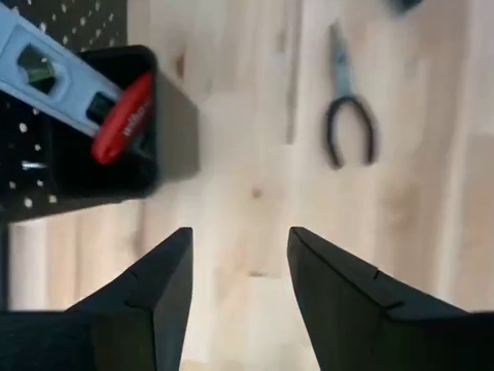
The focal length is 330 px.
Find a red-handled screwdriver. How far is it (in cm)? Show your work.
Pixel: (122, 117)
Edge pixels: (112, 108), (141, 129)
Size in pixels = √((141 - 112)² + (129 - 108)²) = 36 px
Physical size ≈ 2.3 cm
Depth = focal length × physical size / size in pixels = 330 × 2.3 / 36 = 21.1 cm
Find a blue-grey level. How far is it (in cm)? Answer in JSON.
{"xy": [7, 52], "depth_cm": 17.5}
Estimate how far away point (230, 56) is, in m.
0.385
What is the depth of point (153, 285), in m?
0.067
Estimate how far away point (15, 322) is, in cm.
3.4
